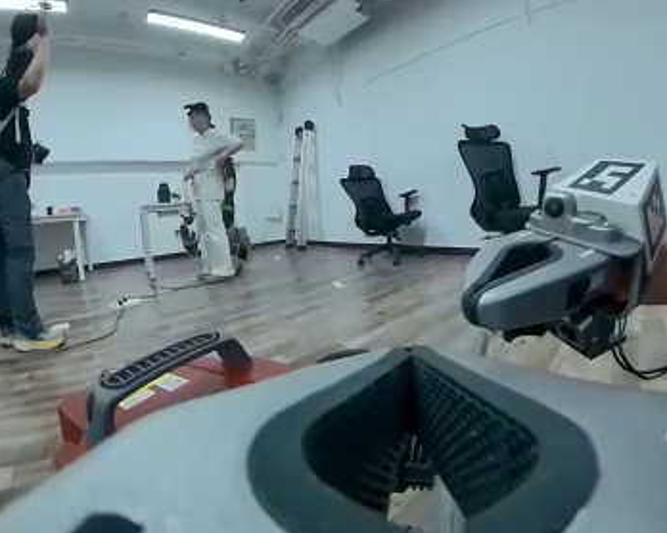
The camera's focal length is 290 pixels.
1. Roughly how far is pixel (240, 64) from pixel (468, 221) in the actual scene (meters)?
4.7 meters
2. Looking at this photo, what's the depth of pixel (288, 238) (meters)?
4.8 meters
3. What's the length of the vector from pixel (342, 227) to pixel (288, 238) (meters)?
1.1 meters
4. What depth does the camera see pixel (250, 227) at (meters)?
5.4 meters
